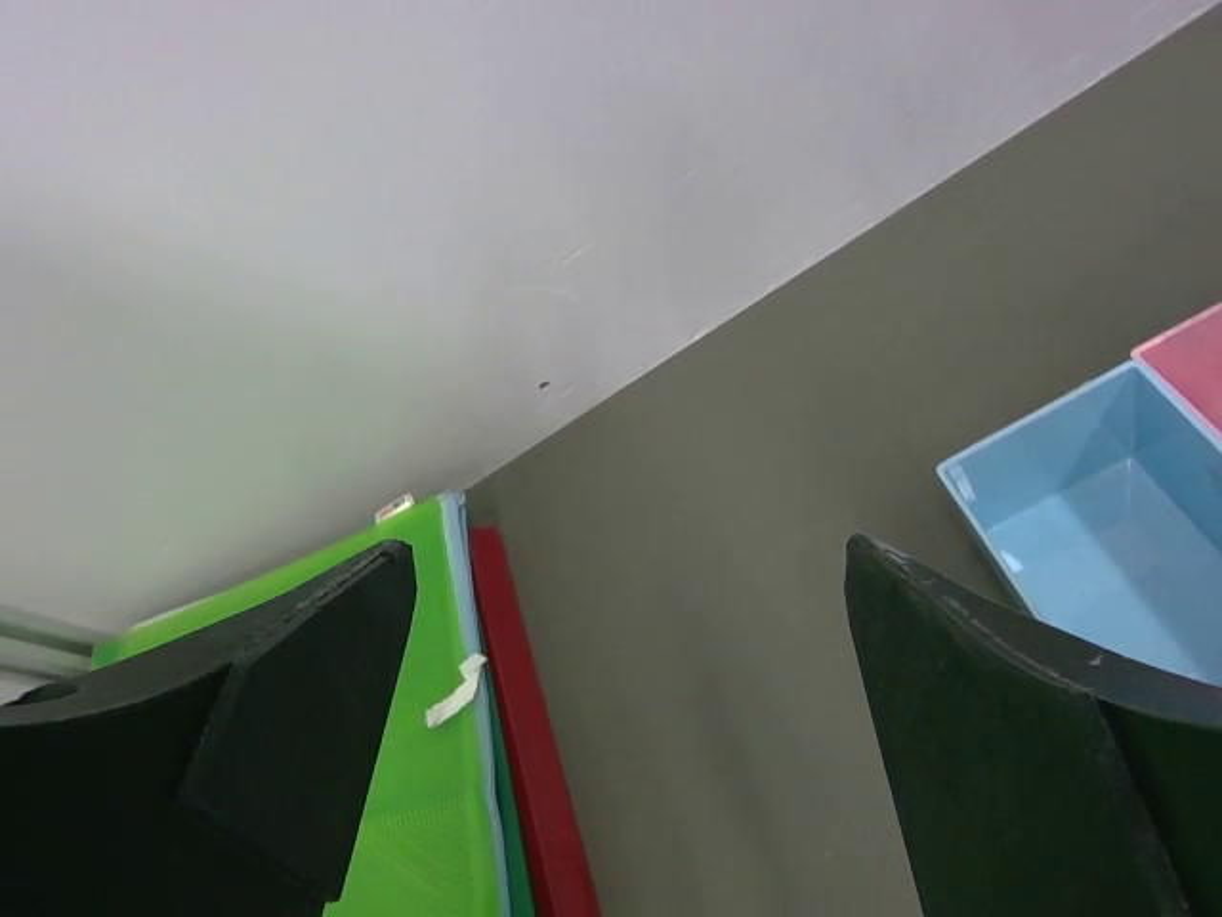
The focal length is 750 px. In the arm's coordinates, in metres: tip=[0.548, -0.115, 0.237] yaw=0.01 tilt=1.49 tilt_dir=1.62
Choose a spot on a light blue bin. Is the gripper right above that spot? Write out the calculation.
Light blue bin: at (1093, 497)
Spot straight below the gripper: (874, 770)
Error right in the image ≈ 0.109 m
Error up in the image ≈ 0.094 m
Image right, in the arm's axes = (cos(yaw), sin(yaw)) = (cos(0.01), sin(0.01)) = (1.000, 0.010)
Image up, in the arm's axes = (-sin(yaw), cos(yaw)) = (-0.010, 1.000)
Move = error right · image right + error up · image up = 0.109 · (1.000, 0.010) + 0.094 · (-0.010, 1.000) = (0.108, 0.095) m
Target = tip + move = (0.548, -0.115) + (0.108, 0.095) = (0.656, -0.020) m
Length of the move = √(0.108² + 0.095²) = 0.144 m
Lined up (within 0.02 m)? 0.144 ≥ 0.02, so no
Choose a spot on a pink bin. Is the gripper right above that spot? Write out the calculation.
Pink bin: at (1186, 354)
Spot straight below the gripper: (874, 770)
Error right in the image ≈ 0.146 m
Error up in the image ≈ 0.114 m
Image right, in the arm's axes = (cos(yaw), sin(yaw)) = (cos(0.01), sin(0.01)) = (1.000, 0.010)
Image up, in the arm's axes = (-sin(yaw), cos(yaw)) = (-0.010, 1.000)
Move = error right · image right + error up · image up = 0.146 · (1.000, 0.010) + 0.114 · (-0.010, 1.000) = (0.145, 0.115) m
Target = tip + move = (0.548, -0.115) + (0.145, 0.115) = (0.693, 0.000) m
Length of the move = √(0.145² + 0.115²) = 0.185 m
Lined up (within 0.02 m)? 0.185 ≥ 0.02, so no
